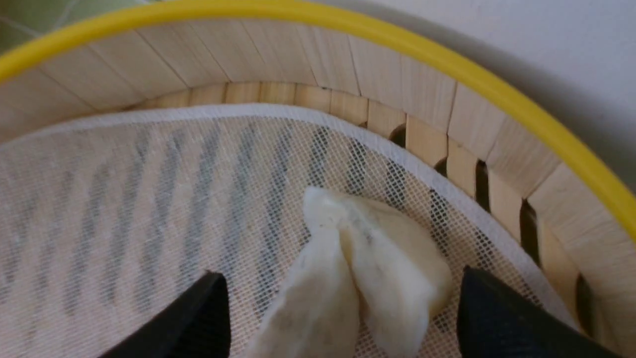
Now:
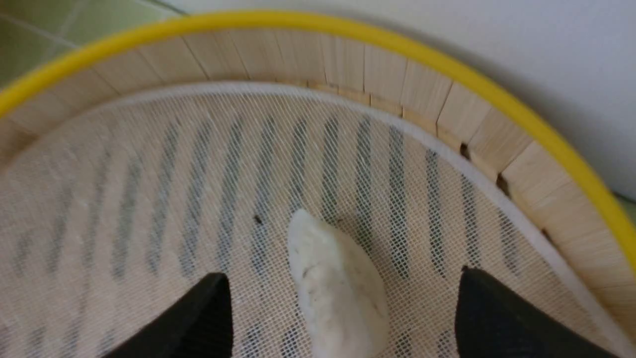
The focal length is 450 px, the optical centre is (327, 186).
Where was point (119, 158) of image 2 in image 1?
[80, 171]
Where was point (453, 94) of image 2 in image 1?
[461, 100]
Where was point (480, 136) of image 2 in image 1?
[498, 153]
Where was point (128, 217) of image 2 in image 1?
[87, 238]
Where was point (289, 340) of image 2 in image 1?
out of view
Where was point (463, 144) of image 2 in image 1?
[480, 161]
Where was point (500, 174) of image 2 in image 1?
[525, 200]
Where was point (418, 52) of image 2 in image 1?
[412, 47]
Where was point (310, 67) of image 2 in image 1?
[295, 67]
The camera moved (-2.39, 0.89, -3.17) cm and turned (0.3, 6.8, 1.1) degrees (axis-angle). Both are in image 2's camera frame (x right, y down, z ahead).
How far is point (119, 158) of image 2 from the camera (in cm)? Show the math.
Match in image 1: (80, 171)
Lens distortion: small
Without the rotation = (80, 171) rotated by (-0.3, -6.8, -1.1) degrees = (5, 178)
Disparity in x = 5 − 119 = -114 px
Pixels from centre = 5 − 327 = -322 px
Depth = (focal length × move right − pixels from centre × move ahead) ÷ disparity = (450 × (-2.39) − (-322) × (-3.17)) ÷ (-114) = (-1075.5 − 1020.74) ÷ (-114) = -2096.24 ÷ (-114) = 18.4 cm
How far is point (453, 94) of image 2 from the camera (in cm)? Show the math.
Match in image 1: (461, 100)
Lens distortion: small
Without the rotation = (461, 100) rotated by (-0.3, -6.8, -1.1) degrees = (403, 103)
Disparity in x = 403 − 453 = -50 px
Pixels from centre = 403 − 327 = 76 px
Depth = (focal length × move right − pixels from centre × move ahead) ÷ disparity = (450 × (-2.39) − 76 × (-3.17)) ÷ (-50) = (-1075.5 − (-240.92)) ÷ (-50) = -834.58 ÷ (-50) = 16.7 cm
